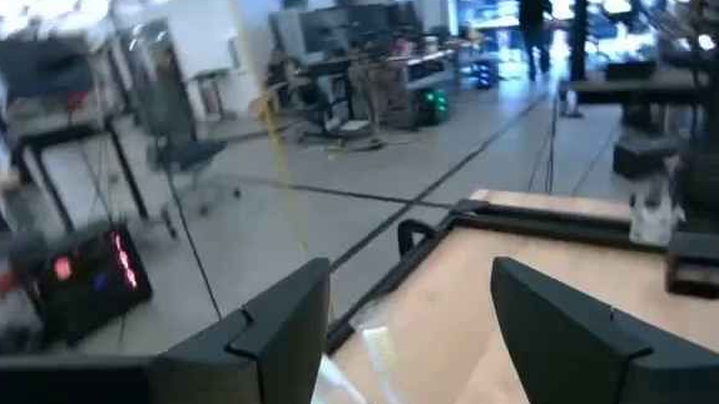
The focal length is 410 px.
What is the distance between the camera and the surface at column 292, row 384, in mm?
It's 75mm away.
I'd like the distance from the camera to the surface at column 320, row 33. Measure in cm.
The camera is 463.6cm from the surface at column 320, row 33.
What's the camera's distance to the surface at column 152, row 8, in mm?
About 4452mm from the camera.
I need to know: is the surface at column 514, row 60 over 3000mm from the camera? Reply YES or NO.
YES.
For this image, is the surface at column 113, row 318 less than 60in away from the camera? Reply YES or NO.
NO.
